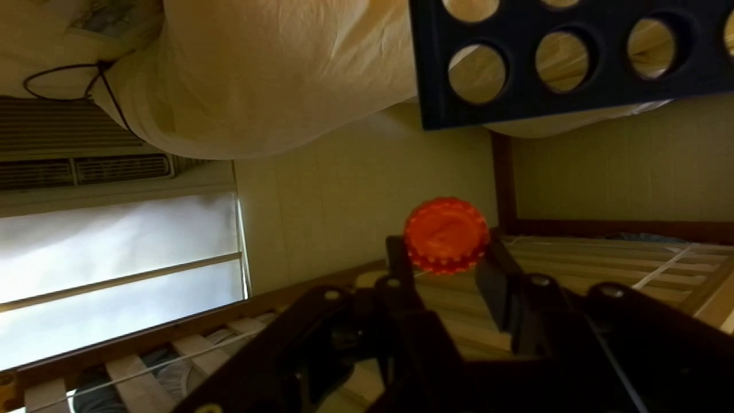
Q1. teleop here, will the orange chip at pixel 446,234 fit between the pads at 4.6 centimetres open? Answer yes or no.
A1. yes

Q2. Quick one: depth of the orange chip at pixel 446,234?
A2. 16 centimetres

